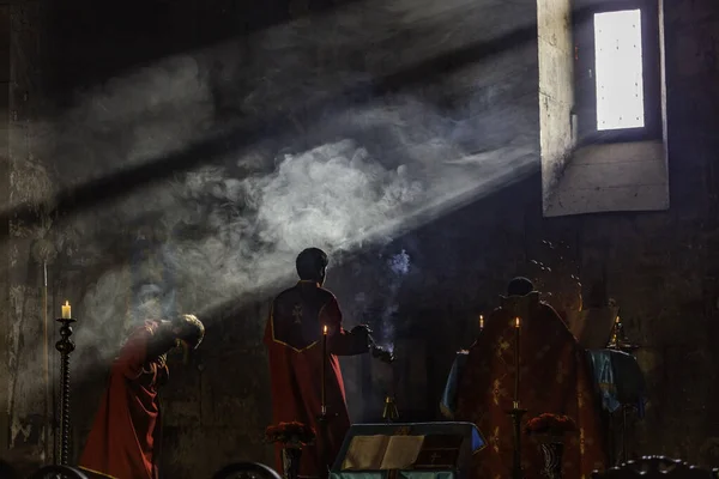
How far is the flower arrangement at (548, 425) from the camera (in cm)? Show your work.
Edge pixels: (526, 423), (576, 426)
Actual span ≈ 27.8 cm
Apparent span = √((576 − 526)² + (426 − 423)²) = 50 px
Focal length ≈ 1330 px
Distance from the camera = focal length × actual span ÷ apparent span = 1330 × 27.8 ÷ 50 = 739.5 cm
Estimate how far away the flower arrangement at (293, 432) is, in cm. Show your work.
Edge pixels: (265, 434), (315, 434)
Actual span ≈ 28.0 cm
Apparent span = 315 − 265 = 50 px
Distance from the camera = focal length × actual span ÷ apparent span = 1330 × 28.0 ÷ 50 = 744.8 cm
